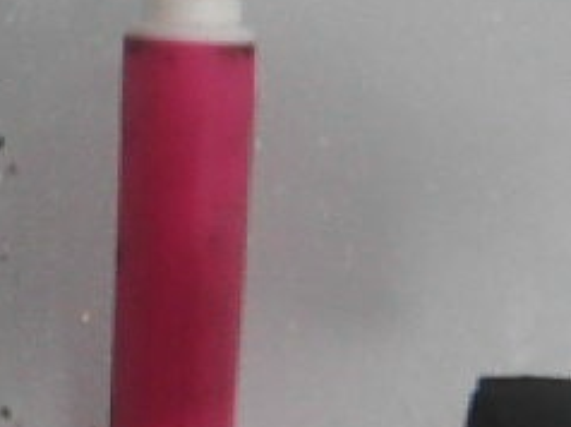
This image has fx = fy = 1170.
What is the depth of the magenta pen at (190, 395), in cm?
14.6
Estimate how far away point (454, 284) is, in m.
0.15
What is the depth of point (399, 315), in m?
0.15
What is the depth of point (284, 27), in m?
0.15
